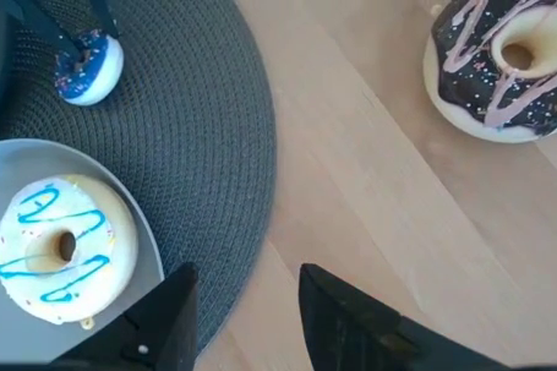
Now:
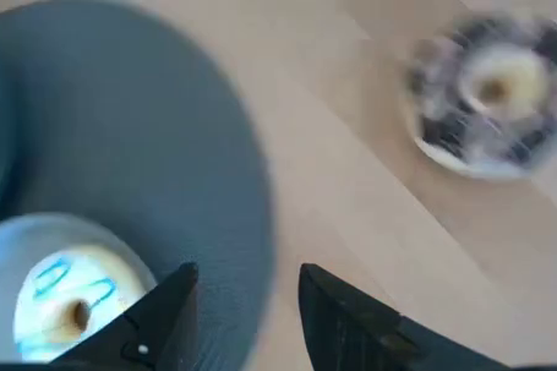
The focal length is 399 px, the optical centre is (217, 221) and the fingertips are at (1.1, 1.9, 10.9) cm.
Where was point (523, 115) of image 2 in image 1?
[548, 77]
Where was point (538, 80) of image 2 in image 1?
out of view
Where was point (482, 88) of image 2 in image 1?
[512, 46]
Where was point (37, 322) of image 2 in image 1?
[20, 249]
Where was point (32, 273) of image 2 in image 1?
[17, 197]
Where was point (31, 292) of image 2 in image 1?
[15, 217]
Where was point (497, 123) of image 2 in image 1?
[521, 84]
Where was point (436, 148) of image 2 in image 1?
[452, 107]
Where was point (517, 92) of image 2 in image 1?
[546, 54]
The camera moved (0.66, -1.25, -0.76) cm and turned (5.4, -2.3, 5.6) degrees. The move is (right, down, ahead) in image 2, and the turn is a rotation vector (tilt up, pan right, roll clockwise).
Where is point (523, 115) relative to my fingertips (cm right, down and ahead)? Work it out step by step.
Match in image 1: (548, 77)
Lens distortion: small
Without the rotation = (548, 77) rotated by (-5.4, 2.3, -5.6) degrees = (550, 82)
Shift in y = 82 - 115 = -33 px
Pixels from centre = 82 - 221 = -139 px
Depth = (focal length * move down - pixels from centre * move ahead) / shift = (399 * (-1.25) - (-139) * (-0.76)) / (-33) = (-498.75 - 105.64) / (-33) = -604.39 / (-33) = 18.3 cm
Right of the camera ≈ 14.2 cm
Down from the camera ≈ -4.9 cm
From the fingertips = (right, down, depth) - fingertips = (14.2, -4.9, 18.3) - (1.1, 1.9, 10.9) = (13.1, -6.8, 7.4) cm
Would closing now pinch that exact spot? no
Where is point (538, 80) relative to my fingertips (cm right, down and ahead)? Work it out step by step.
Match in image 1: out of view, so can't triangulate
Estimated depth ≈ 18.9 cm
Right of the camera ≈ 15.4 cm
Down from the camera ≈ -6.8 cm
From the fingertips = (right, down, depth) - fingertips = (15.4, -6.8, 18.9) - (1.1, 1.9, 10.9) = (14.3, -8.7, 8.0) cm
Would closing now pinch that exact spot? no
